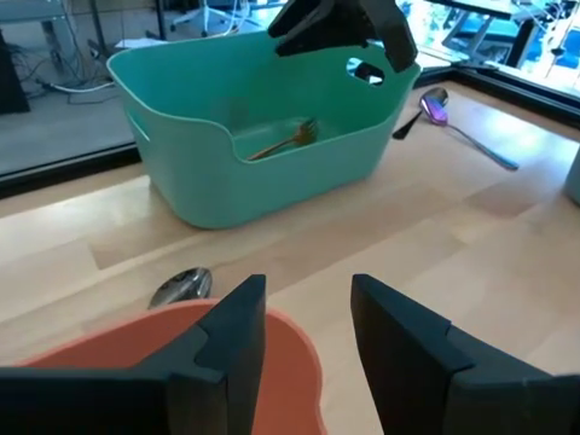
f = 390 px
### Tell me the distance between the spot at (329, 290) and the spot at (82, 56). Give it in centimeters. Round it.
330 cm

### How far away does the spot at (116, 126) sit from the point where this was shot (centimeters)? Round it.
233 cm

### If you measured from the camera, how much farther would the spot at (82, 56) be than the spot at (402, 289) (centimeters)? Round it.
257 cm

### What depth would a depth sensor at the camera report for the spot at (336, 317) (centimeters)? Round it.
29 cm

